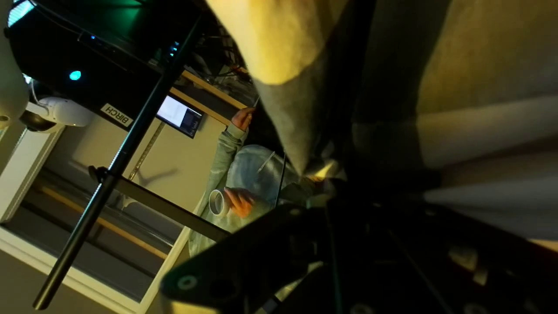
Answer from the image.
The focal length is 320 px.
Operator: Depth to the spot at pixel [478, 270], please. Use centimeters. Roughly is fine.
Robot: 10
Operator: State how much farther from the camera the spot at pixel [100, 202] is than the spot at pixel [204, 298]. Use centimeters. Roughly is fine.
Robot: 61
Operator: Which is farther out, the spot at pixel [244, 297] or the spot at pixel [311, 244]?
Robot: spot at pixel [311, 244]
